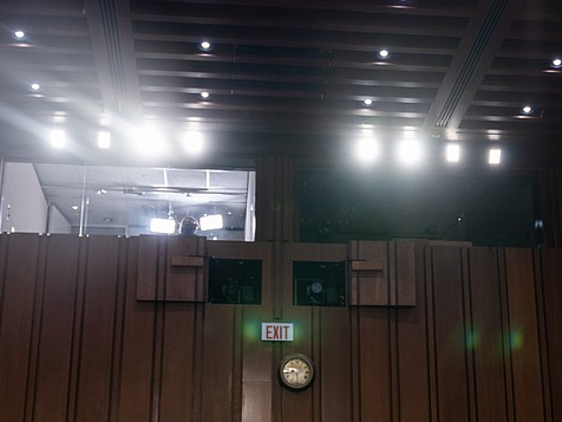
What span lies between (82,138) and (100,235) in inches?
51.7

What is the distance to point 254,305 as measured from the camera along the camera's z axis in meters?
10.3

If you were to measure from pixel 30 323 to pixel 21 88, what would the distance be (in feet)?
8.76

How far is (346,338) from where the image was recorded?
10267 mm

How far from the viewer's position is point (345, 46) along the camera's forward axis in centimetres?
925

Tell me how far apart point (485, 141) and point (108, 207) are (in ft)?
15.7

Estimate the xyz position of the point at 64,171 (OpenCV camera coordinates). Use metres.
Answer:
(-2.66, -0.48, 11.04)

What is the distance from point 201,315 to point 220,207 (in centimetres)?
146

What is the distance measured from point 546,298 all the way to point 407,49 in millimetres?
3623

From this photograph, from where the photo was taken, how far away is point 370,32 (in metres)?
9.03

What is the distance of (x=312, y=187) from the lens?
1156 centimetres

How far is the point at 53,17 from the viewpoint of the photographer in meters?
8.98

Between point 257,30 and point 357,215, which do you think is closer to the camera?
point 257,30

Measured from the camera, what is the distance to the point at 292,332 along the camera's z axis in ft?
33.5

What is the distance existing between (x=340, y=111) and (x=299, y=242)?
5.43 ft

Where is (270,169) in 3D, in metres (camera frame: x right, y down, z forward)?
(-0.12, -0.52, 11.08)

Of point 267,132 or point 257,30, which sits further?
point 267,132

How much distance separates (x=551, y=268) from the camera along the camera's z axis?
10.7m

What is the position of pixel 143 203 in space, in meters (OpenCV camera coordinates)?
(-1.68, -0.08, 10.88)

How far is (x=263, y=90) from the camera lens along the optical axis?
1012 cm

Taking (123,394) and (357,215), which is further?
(357,215)
